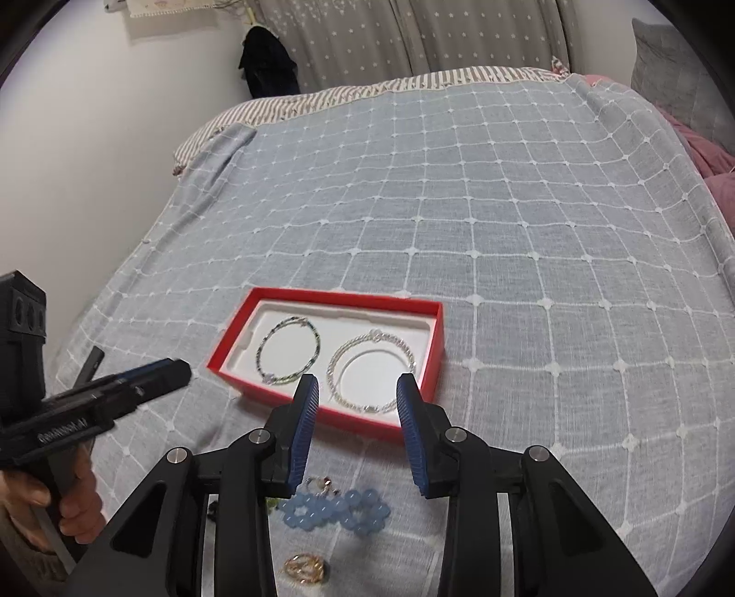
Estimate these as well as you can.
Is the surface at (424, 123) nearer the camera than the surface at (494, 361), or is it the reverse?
surface at (494, 361)
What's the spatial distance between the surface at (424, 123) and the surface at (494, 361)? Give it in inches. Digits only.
23.6
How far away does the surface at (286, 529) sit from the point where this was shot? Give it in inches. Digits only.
6.3
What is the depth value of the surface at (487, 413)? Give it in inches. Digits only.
7.2
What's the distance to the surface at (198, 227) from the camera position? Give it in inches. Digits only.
24.1
